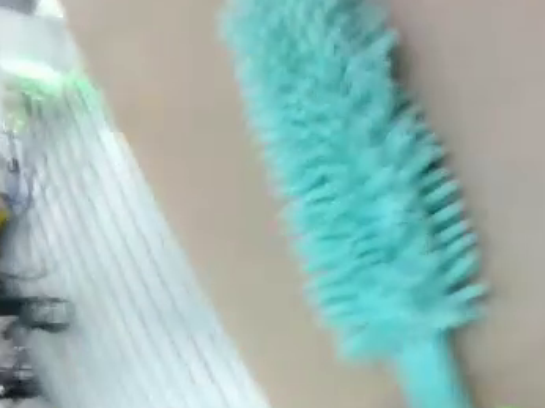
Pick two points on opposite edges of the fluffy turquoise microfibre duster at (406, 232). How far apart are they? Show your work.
Actual size ≈ 10.8 cm
Edge pixels: (304, 269), (464, 212)
Size in pixels = sqrt((464 - 304)^2 + (269 - 212)^2) = 170 px
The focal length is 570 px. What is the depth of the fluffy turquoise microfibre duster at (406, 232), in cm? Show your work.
Depth = focal length * actual size / size in pixels = 570 * 10.8 / 170 = 36.2 cm
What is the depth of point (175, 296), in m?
0.684
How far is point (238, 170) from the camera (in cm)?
44.9
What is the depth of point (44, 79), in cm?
78.1
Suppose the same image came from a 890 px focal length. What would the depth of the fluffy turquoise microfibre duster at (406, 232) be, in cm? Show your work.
Depth = focal length * actual size / size in pixels = 890 * 10.8 / 170 = 56.5 cm
